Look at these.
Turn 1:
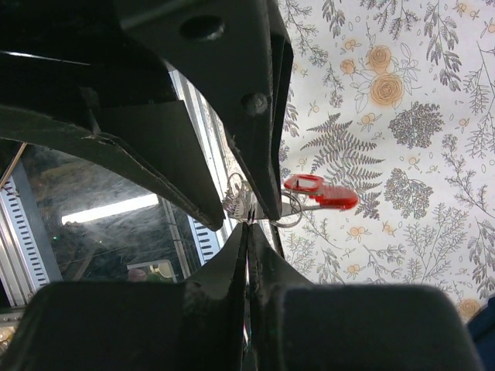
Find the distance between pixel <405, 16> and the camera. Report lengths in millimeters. ~364 millimetres
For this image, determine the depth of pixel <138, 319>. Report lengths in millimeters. ~32 millimetres
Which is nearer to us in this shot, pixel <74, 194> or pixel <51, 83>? Pixel <51, 83>
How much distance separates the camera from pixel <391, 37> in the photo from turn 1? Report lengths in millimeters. ~372 millimetres
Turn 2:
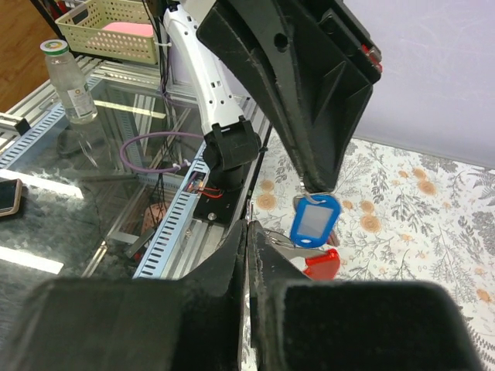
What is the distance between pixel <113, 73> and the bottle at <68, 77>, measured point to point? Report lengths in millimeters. ~248 millimetres
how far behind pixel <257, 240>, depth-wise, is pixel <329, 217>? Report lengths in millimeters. ~48 millimetres
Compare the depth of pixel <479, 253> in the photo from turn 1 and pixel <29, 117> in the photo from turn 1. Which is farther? Pixel <479, 253> in the photo from turn 1
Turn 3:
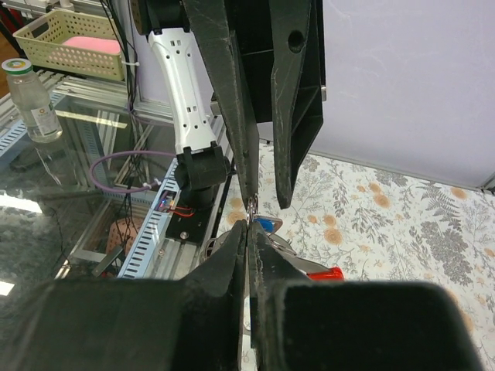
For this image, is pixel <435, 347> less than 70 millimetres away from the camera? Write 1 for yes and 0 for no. 1
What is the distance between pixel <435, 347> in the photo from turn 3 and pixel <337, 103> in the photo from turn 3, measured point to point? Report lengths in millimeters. ~782 millimetres
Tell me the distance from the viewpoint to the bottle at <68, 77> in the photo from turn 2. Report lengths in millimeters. ~599 millimetres
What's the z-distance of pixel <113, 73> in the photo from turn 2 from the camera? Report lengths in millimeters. ~827 millimetres
